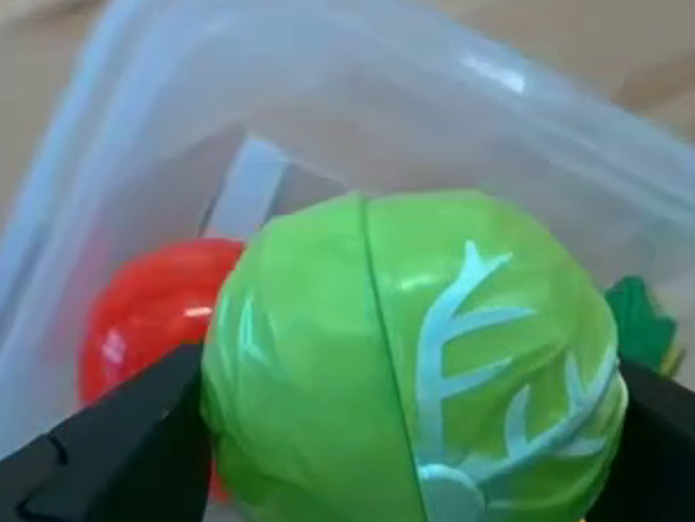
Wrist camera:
<question>Pixel (42, 312) or the green cabbage at (414, 382), which one's closer?</question>
<answer>The green cabbage at (414, 382) sits closer.</answer>
<question>Out of pixel (511, 326) and pixel (467, 93), which one is the farther away?</question>
<answer>Pixel (467, 93), by depth.</answer>
<question>Compute the depth of pixel (453, 285) in camera coordinates. Answer in cm.</question>
<answer>About 7.9 cm from the camera.</answer>
<question>How far from the camera would you say pixel (649, 35) is in cm?</question>
<answer>Around 20.2 cm.</answer>
<question>Estimate depth: pixel (559, 220). Answer in cm.</question>
<answer>Estimated at 20.5 cm.</answer>
